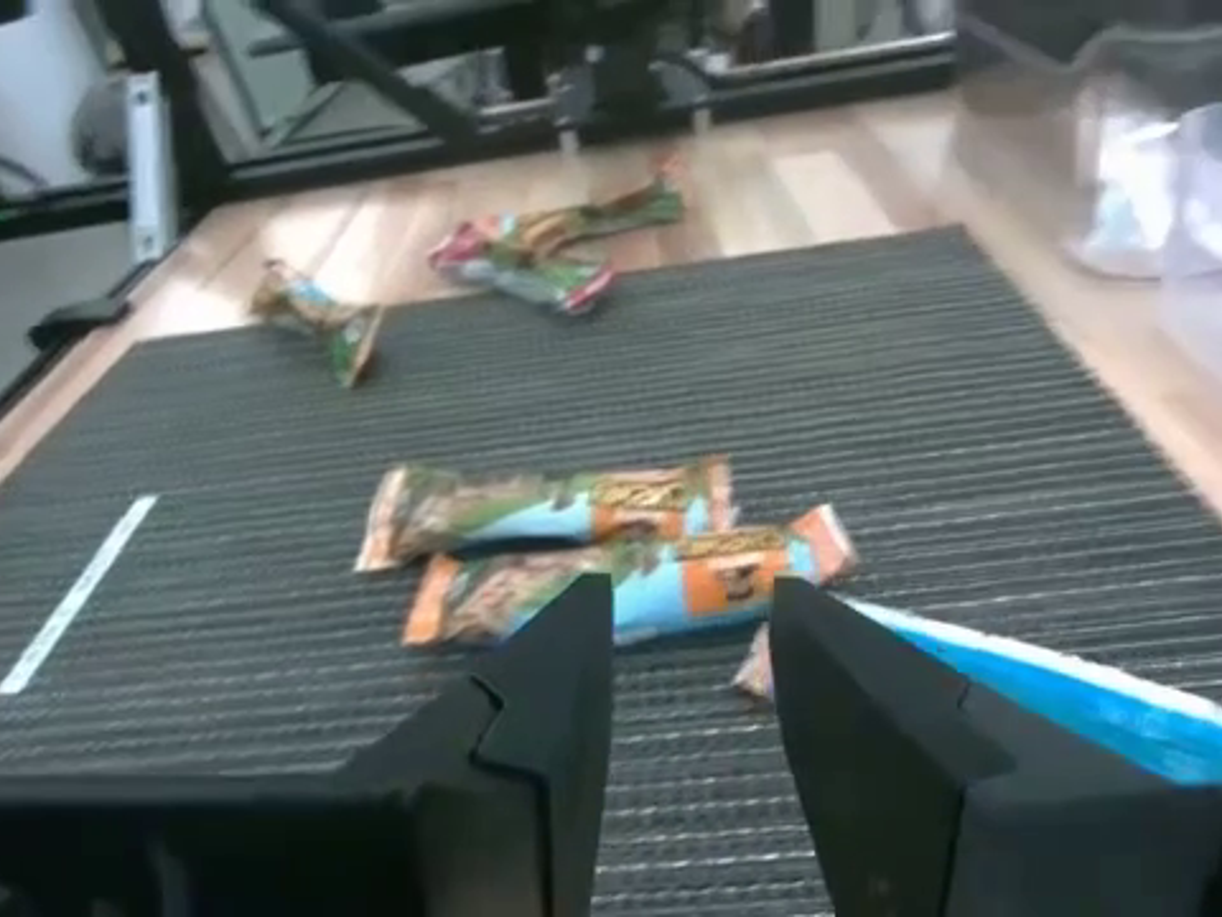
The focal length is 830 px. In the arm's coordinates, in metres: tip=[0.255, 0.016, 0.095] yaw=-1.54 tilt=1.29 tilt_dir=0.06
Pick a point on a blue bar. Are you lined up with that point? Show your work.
Blue bar: pixel (1073, 701)
Going straight down, the gripper lands: below the image
Offset right in the image ≈ 0.085 m
Offset up in the image ≈ 0.043 m
Image right, in the arm's axes = (cos(yaw), sin(yaw)) = (cos(-1.54), sin(-1.54)) = (0.031, -1.000)
Image up, in the arm's axes = (-sin(yaw), cos(yaw)) = (1.000, 0.031)
Move = offset right * image right + offset up * image up = 0.085 * (0.031, -1.000) + 0.043 * (1.000, 0.031) = (0.046, -0.084) m
New position = tip + move = (0.255, 0.016) + (0.046, -0.084) = (0.301, -0.068) m
Distance to move = sqrt(0.046^2 + (-0.084)^2) = 0.096 m
Lined up (within 0.02 m)? 0.096 >= 0.02, so no
